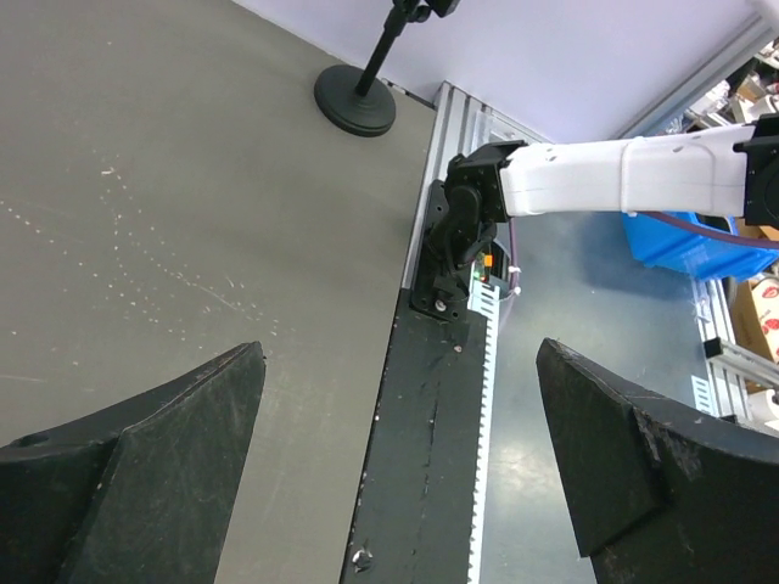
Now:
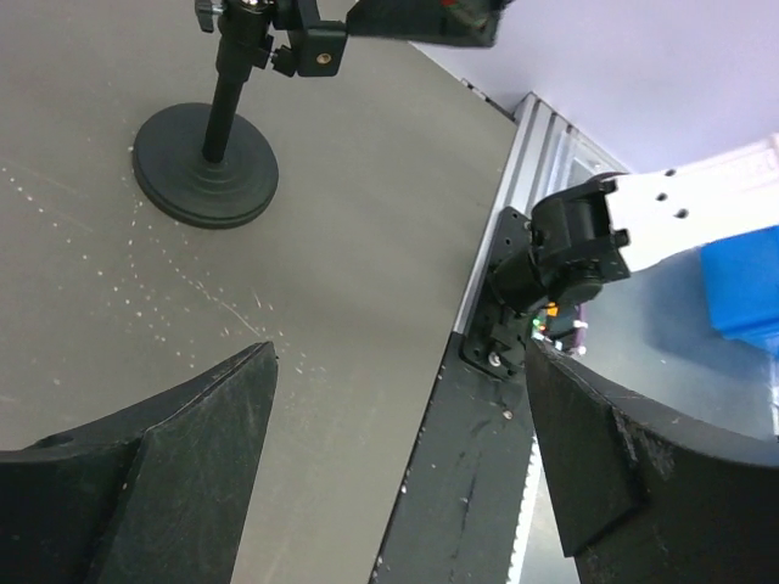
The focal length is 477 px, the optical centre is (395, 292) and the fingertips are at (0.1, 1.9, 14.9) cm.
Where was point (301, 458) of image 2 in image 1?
[285, 401]
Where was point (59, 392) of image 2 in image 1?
[79, 371]
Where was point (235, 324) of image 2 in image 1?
[214, 302]
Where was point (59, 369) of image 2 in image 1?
[75, 353]
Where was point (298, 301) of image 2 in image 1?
[265, 277]
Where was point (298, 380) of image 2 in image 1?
[274, 340]
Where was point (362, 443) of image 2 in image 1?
[336, 384]
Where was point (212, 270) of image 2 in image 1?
[188, 262]
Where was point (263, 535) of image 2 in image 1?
[263, 464]
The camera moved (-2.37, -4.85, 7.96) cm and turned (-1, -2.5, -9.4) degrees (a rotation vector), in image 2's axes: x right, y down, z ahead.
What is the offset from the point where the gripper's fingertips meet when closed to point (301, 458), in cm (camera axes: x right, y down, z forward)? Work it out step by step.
Same point in image 1: (285, 401)
Lens distortion: small
With the camera's turn undone = (285, 401) rotated by (1, 2.5, 9.4) degrees = (292, 374)
Disparity in y = 374 − 458 = -84 px
Pixels from centre = 374 − 292 = 82 px
Depth = (focal length × move down − pixels from centre × move ahead) / disparity = (477 × (-4.85) − 82 × 7.96) / (-84) = (-2313.45 − 652.72) / (-84) = -2966.17 / (-84) = 35.3 cm
Right of the camera = (x − centre x) × depth / focal length = (301 − 395) × 35.3 / 477 = -7.0 cm
Down from the camera = (y − centre y) × depth / focal length = (458 − 292) × 35.3 / 477 = 12.3 cm
From the fingertips = (right, down, depth) − fingertips = (-7.0, 12.3, 35.3) − (0.1, 1.9, 14.9) = (-7.1, 10.4, 20.4) cm
Between the fingers? no
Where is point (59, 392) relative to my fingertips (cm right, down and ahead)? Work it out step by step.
Same point in image 1: (79, 371)
Lens distortion: small
With the camera's turn undone = (79, 371) rotated by (1, 2.5, 9.4) degrees = (101, 311)
Disparity in y = 311 − 392 = -81 px
Pixels from centre = 311 − 292 = 19 px
Depth = (focal length × move down − pixels from centre × move ahead) / disparity = (477 × (-4.85) − 19 × 7.96) / (-81) = (-2313.45 − 151.24) / (-81) = -2464.69 / (-81) = 30.4 cm
Right of the camera ≈ -21.8 cm
Down from the camera ≈ 6.4 cm
From the fingertips = (right, down, depth) − fingertips = (-21.8, 6.4, 30.4) − (0.1, 1.9, 14.9) = (-21.9, 4.5, 15.5) cm
Between the fingers? no
